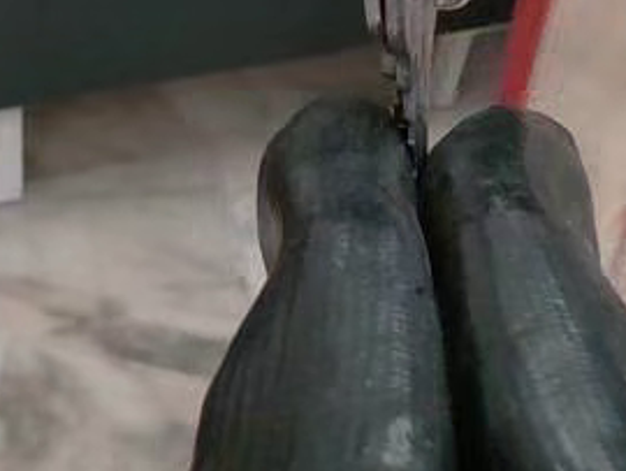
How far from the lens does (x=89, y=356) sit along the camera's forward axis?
1.098 m

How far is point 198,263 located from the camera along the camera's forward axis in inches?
48.70

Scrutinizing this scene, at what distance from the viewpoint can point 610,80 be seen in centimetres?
46.0

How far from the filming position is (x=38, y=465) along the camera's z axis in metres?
0.990

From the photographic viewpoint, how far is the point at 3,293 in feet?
3.740
